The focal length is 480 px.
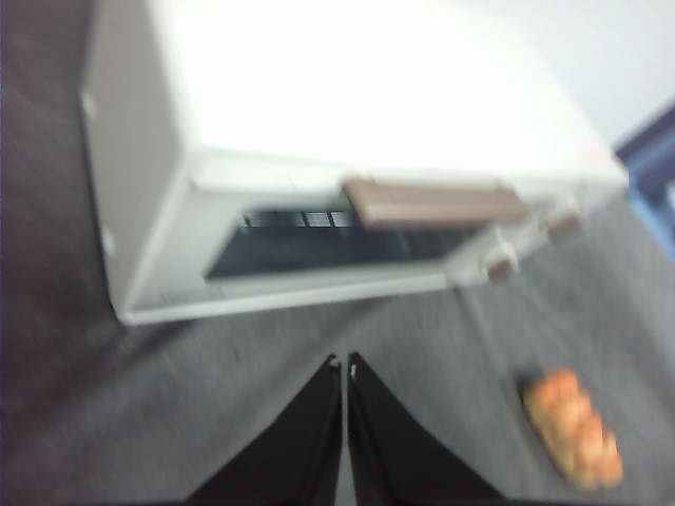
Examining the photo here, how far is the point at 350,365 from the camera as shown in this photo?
0.111 m

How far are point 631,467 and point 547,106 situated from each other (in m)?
0.398

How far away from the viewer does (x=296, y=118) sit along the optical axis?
0.221 meters

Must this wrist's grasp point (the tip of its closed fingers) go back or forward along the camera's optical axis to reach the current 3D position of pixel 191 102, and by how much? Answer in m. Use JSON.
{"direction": "forward", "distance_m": 0.071}

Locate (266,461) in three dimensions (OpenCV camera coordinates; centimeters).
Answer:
(-1.2, 3.2, 7.5)

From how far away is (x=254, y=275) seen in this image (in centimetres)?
32.2

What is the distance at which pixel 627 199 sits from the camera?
0.915 m

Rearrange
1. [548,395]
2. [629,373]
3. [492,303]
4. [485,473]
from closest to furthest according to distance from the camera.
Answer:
[485,473] < [548,395] < [492,303] < [629,373]

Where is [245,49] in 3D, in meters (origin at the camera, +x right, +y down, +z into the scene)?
(-0.048, -0.097, 0.228)

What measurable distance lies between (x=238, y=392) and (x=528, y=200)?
10.02 inches

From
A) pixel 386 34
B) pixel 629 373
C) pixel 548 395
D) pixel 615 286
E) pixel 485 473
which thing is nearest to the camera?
pixel 386 34

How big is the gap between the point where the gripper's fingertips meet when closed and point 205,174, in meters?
0.118

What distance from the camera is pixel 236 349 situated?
1.206ft

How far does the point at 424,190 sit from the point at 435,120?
4.9cm

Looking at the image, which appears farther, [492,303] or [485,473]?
[492,303]

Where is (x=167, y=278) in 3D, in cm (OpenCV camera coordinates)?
(-10.4, 1.5, 27.9)

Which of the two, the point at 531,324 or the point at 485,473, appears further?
the point at 531,324

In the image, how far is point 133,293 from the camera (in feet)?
0.919

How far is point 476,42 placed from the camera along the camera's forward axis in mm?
389

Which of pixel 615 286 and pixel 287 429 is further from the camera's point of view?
pixel 615 286

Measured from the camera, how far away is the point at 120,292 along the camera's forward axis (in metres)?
0.292

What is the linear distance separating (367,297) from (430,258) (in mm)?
71

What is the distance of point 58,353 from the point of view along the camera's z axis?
12.09 inches

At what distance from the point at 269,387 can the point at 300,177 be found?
197mm

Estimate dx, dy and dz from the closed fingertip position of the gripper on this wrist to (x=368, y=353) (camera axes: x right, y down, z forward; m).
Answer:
(0.019, 0.059, 0.302)

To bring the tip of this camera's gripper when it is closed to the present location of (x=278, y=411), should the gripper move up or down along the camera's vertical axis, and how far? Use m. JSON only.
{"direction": "down", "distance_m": 0.088}

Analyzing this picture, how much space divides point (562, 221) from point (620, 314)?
356 mm
